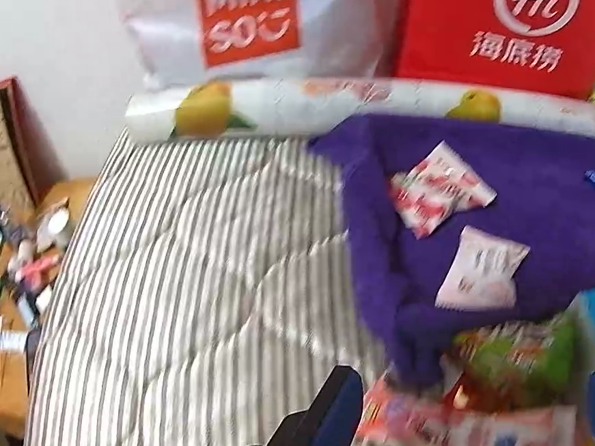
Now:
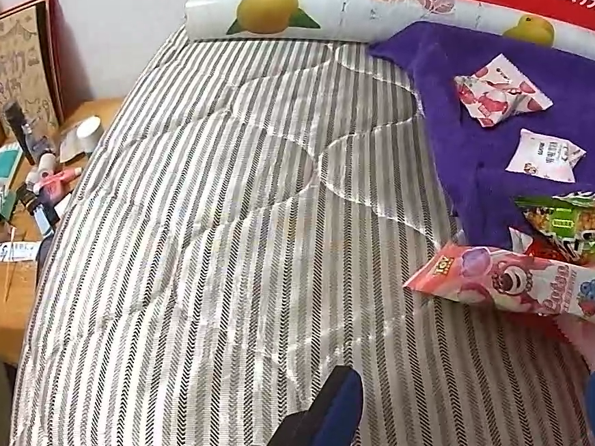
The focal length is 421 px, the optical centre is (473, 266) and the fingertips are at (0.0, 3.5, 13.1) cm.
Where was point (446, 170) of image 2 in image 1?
[367, 315]
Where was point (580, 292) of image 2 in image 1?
out of view
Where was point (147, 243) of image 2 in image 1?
[113, 385]
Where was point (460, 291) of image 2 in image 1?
[386, 439]
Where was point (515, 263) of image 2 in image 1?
[434, 415]
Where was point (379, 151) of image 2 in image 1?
[315, 275]
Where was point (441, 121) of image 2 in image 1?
[364, 255]
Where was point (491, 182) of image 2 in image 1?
[411, 323]
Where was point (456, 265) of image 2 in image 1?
[381, 413]
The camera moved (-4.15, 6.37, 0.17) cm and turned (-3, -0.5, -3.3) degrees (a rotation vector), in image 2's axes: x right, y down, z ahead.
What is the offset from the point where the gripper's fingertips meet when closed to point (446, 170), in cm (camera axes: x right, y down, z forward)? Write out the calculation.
Match in image 1: (367, 315)
Lens distortion: small
With the camera's turn undone = (367, 315) rotated by (3, 0.5, 3.3) degrees = (369, 287)
Shift in y = 287 - 170 = 117 px
Pixels from centre = 287 - 266 = 21 px
Depth = (focal length · move down - pixels from centre · move ahead) / shift = (421 · 6.37 - 21 · 0.17) / 117 = (2681.77 - 3.57) / 117 = 2678.2 / 117 = 22.9 cm
Right of the camera = (x - centre x) · depth / focal length = (446 - 473) · 22.9 / 421 = -1.5 cm
Down from the camera = (y - centre y) · depth / focal length = (170 - 266) · 22.9 / 421 = -5.2 cm
From the fingertips = (right, down, depth) - fingertips = (-1.5, -5.2, 22.9) - (0.0, 3.5, 13.1) = (-1.5, -8.7, 9.8) cm
Between the fingers? no
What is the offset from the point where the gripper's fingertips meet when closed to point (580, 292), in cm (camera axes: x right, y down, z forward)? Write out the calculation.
Match in image 1: out of view, so can't triangulate
Depth by eye ≈ 18.8 cm
Right of the camera = (x - centre x) · depth / focal length = (580 - 473) · 18.8 / 421 = 4.8 cm
Down from the camera = (y - centre y) · depth / focal length = (292 - 266) · 18.8 / 421 = 1.2 cm
From the fingertips = (right, down, depth) - fingertips = (4.8, 1.2, 18.8) - (0.0, 3.5, 13.1) = (4.8, -2.3, 5.7) cm
Between the fingers? no
